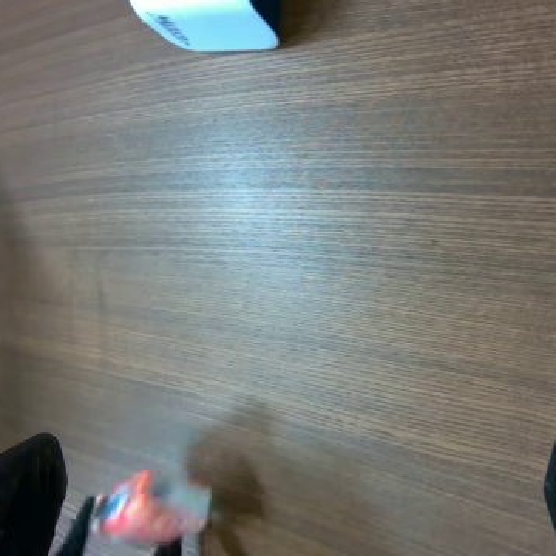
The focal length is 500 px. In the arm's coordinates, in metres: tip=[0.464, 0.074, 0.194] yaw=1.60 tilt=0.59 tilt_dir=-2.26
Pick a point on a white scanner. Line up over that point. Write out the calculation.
White scanner: at (209, 25)
Going straight down, the gripper lands at: (472, 323)
Gap right in the picture ≈ -0.157 m
Gap up in the picture ≈ 0.179 m
Picture right, in the arm's axes = (cos(yaw), sin(yaw)) = (cos(1.60), sin(1.60)) = (-0.029, 1.000)
Picture up, in the arm's axes = (-sin(yaw), cos(yaw)) = (-1.000, -0.029)
Move = gap right × picture right + gap up × picture up = -0.157 × (-0.029, 1.000) + 0.179 × (-1.000, -0.029) = (-0.174, -0.162) m
Target = tip + move = (0.464, 0.074) + (-0.174, -0.162) = (0.290, -0.088) m
Length of the move = √((-0.174)² + (-0.162)²) = 0.238 m
Lined up already (within 0.02 m)? 0.238 ≥ 0.02, so no
